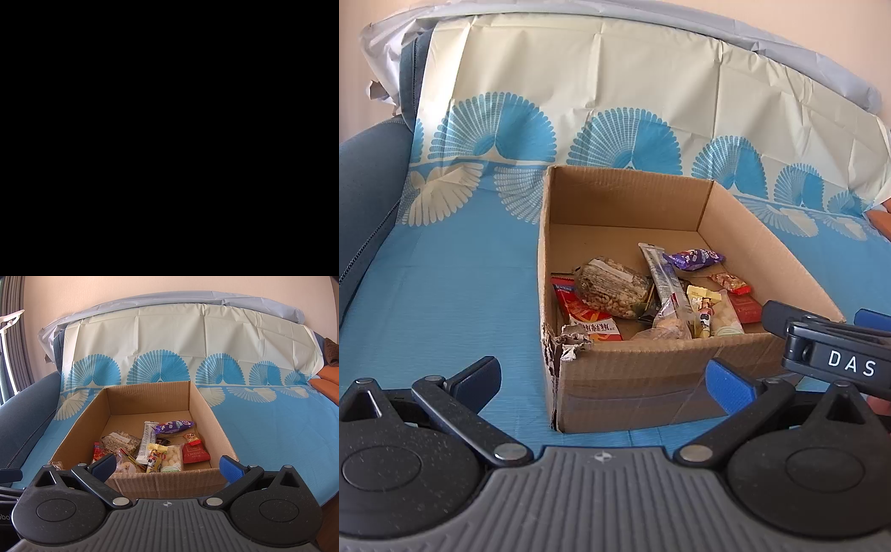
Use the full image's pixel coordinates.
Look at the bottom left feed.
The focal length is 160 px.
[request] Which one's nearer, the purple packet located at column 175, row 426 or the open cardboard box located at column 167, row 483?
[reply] the open cardboard box
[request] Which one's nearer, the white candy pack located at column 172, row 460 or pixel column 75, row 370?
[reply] the white candy pack located at column 172, row 460
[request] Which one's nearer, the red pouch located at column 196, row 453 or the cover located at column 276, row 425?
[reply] the red pouch
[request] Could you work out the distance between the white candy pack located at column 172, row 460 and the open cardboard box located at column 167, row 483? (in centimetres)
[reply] approximately 10.5cm
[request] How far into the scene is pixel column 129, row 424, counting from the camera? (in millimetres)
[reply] approximately 468mm
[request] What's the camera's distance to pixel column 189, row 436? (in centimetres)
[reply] approximately 35.9cm
